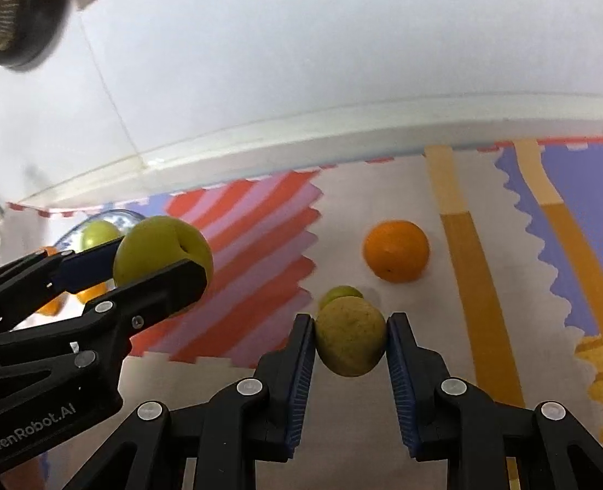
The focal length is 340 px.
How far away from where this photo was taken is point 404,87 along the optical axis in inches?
10.32

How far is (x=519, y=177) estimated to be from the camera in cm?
24.7

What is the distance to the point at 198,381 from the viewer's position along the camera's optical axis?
0.20m

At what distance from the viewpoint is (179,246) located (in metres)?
0.14

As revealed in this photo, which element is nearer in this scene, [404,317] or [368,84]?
[404,317]

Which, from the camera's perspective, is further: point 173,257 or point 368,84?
point 368,84

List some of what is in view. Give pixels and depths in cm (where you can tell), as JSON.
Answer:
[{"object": "apple", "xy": [161, 253], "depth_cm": 13.8}, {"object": "small yellow-green fruit", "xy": [352, 336], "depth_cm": 10.9}, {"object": "orange", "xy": [396, 250], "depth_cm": 19.4}, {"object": "small green fruit", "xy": [343, 292]}]

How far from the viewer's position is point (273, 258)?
0.26 metres

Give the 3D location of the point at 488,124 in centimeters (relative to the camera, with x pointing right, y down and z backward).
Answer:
(16.4, -10.8, -25.4)

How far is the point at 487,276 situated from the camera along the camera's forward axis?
19.6 centimetres

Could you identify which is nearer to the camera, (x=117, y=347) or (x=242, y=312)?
(x=117, y=347)

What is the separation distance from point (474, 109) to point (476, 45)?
6.1cm

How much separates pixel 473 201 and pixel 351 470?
215 mm

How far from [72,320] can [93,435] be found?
0.566ft

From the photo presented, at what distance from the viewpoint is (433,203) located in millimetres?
254

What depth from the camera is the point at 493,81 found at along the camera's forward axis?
239 mm

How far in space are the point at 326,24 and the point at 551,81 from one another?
0.698 feet

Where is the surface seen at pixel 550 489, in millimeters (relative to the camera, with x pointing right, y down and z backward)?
(45, 49, -39)
